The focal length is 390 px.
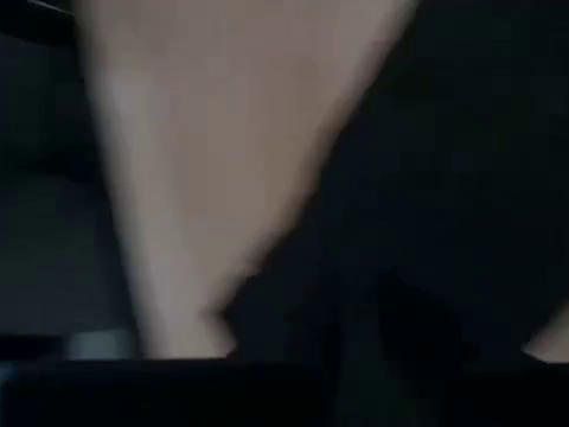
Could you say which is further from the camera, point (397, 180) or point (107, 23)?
point (107, 23)

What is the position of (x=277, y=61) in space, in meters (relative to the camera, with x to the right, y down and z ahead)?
(-0.002, -0.057, 0.146)

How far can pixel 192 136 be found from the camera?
16.6cm

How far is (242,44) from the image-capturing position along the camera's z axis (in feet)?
0.504

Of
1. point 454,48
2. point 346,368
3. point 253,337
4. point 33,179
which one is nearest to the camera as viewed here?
point 454,48

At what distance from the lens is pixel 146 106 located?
179 mm

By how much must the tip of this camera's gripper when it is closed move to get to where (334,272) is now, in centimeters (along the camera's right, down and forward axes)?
(-0.4, 0.2, 2.9)

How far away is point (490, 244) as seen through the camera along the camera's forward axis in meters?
0.107

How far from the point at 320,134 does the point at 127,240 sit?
107 millimetres

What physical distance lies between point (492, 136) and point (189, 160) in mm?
118

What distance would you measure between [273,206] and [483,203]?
0.074 meters

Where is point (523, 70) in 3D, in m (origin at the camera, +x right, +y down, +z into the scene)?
(0.066, -0.039, 0.099)

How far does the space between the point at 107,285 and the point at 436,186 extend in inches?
6.57

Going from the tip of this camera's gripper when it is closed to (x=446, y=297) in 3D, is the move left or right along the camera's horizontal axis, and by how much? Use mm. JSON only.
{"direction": "right", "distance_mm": 28}

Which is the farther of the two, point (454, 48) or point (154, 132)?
point (154, 132)

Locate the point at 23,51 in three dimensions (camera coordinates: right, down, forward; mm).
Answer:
(-133, -83, 210)

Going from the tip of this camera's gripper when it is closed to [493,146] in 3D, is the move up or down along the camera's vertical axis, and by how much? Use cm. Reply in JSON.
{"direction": "up", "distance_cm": 3.8}

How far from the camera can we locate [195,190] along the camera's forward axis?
0.167 meters

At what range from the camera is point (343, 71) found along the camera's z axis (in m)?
0.134

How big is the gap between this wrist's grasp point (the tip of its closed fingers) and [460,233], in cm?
3.4

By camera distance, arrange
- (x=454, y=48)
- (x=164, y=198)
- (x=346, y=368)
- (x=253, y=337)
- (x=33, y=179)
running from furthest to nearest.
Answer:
(x=33, y=179) > (x=164, y=198) > (x=253, y=337) > (x=346, y=368) > (x=454, y=48)

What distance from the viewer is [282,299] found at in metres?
0.147

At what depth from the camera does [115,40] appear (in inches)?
7.42

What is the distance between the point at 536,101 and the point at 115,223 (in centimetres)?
18.3

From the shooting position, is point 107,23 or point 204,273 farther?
point 107,23

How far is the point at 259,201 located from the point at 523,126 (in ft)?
0.307

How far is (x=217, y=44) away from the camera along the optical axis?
0.159 m
